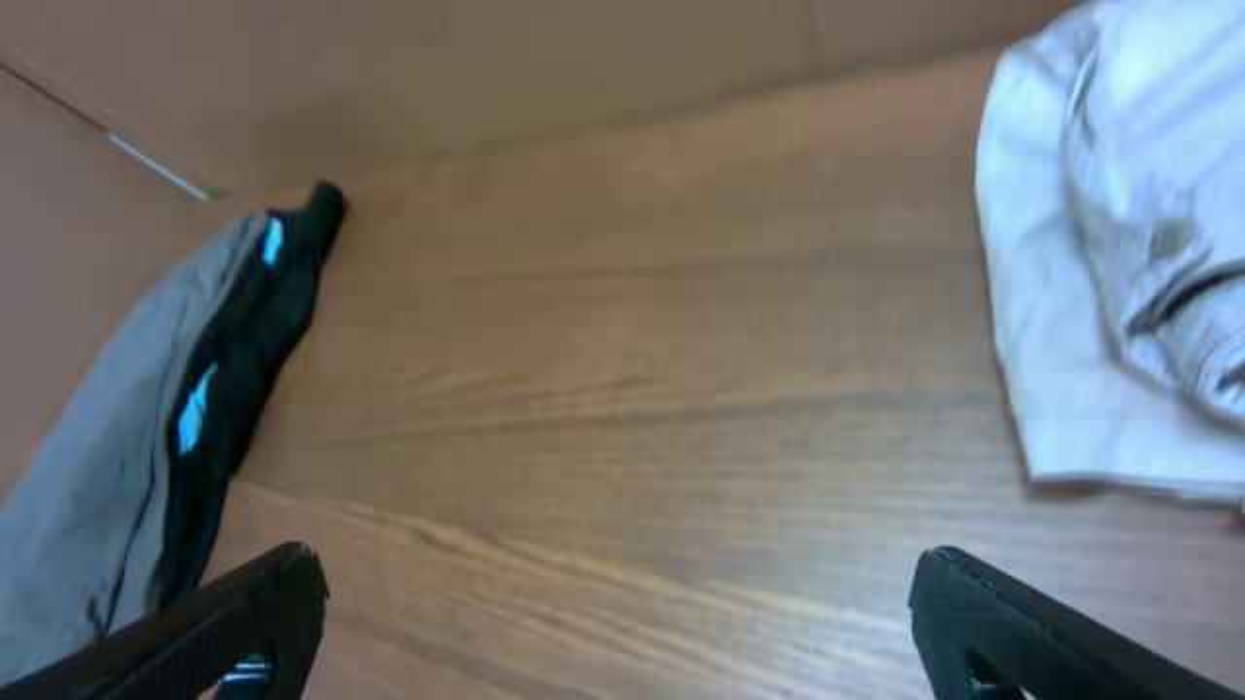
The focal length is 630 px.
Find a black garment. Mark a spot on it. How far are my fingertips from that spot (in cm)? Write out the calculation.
Where the fingertips would meet: at (615, 579), depth ≈ 9.5 cm
Black garment: at (261, 319), depth ≈ 63.1 cm
Ahead = object depth − fingertip depth = 63.1 − 9.5 = 53.6 cm
Right of the fingertips ≈ -35.7 cm
Down from the fingertips ≈ -6.3 cm
Total distance = √(ahead² + right² + down²) = √(53.6² + (-35.7)² + (-6.3)²) = 64.7 cm
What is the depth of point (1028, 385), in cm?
29.1
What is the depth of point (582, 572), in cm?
38.0
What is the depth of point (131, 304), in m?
0.876
